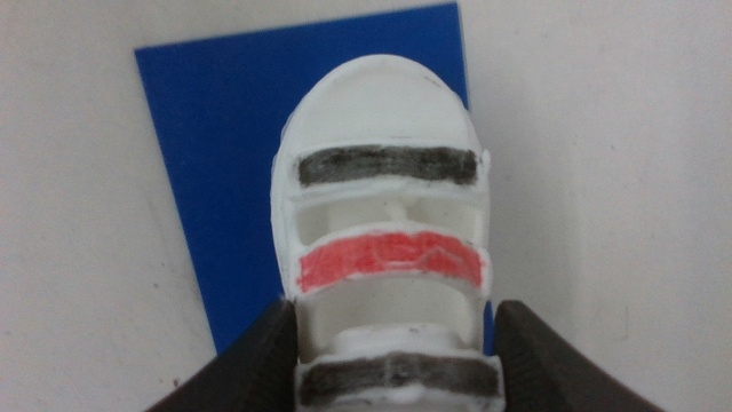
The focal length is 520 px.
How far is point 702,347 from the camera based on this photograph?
0.22 meters

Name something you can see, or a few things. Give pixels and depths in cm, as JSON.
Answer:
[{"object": "shoe", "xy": [387, 247], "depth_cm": 10.3}]

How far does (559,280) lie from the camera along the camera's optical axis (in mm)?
196

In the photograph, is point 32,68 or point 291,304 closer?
point 291,304

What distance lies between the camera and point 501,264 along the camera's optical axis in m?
0.19

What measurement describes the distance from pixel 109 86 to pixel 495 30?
121 millimetres

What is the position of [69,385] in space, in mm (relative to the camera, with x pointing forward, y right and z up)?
(164, -92, -56)

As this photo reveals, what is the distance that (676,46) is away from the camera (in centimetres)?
18.5

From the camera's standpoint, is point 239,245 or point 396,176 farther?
point 239,245

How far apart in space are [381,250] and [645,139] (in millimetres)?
138

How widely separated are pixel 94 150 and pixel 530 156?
141 mm

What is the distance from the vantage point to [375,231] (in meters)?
0.10

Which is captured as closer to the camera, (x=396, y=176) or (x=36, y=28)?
(x=396, y=176)

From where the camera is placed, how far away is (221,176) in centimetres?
16.1

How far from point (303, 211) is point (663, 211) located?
156 mm

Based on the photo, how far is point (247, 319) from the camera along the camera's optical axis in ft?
0.56

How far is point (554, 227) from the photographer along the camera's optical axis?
0.19 m

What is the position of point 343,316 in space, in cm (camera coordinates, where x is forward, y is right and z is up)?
(10.0, -0.3, -2.1)
